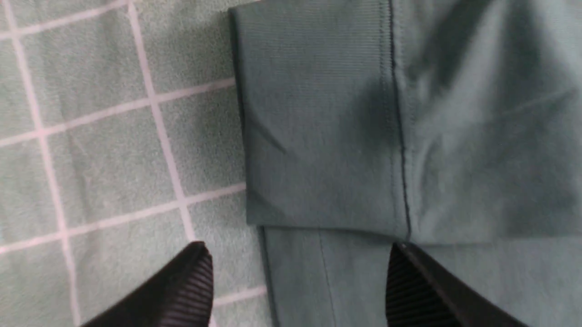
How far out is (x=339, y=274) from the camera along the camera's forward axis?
152 mm

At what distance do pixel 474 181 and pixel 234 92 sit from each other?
0.310ft

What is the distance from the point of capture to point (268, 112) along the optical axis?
15.4 cm

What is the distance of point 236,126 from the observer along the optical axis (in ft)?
0.507

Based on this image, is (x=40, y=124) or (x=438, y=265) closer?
(x=438, y=265)

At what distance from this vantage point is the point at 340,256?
0.152 m

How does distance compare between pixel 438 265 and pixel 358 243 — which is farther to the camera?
pixel 358 243

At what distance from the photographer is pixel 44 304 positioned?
0.154m

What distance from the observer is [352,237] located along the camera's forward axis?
152mm

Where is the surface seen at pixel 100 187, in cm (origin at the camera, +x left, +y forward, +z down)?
(7.2, 15.4, 0.7)

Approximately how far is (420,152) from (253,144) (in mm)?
62

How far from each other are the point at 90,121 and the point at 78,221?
0.123 feet

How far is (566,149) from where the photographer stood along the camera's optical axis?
5.78 inches

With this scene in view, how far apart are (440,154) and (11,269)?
6.56 inches

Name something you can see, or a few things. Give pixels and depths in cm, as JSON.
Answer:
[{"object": "sleeve cuff", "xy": [318, 136], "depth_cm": 15.2}]

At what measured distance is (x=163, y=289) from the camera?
3.42 inches

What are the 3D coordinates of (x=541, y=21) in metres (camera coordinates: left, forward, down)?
(-0.092, 0.152, -0.055)
